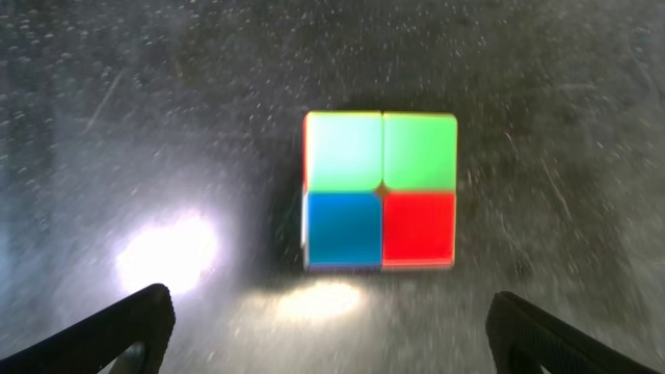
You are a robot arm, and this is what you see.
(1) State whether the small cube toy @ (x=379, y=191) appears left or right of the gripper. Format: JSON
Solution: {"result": "right"}
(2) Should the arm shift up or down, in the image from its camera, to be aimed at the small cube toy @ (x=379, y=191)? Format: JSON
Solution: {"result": "up"}
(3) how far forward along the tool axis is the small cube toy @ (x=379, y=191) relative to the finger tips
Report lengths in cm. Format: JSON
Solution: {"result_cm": 2.4}
